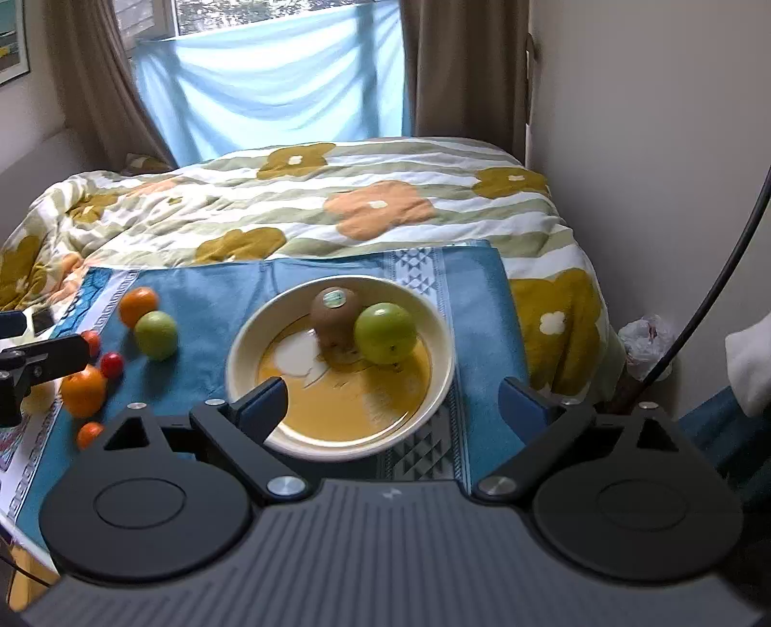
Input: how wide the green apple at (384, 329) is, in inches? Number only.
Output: 2.1
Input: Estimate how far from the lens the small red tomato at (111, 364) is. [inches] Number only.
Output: 12.2
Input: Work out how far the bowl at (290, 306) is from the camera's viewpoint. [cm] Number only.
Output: 36.5
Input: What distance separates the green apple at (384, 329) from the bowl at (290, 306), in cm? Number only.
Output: 12.0
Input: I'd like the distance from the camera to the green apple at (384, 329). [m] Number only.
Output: 0.300
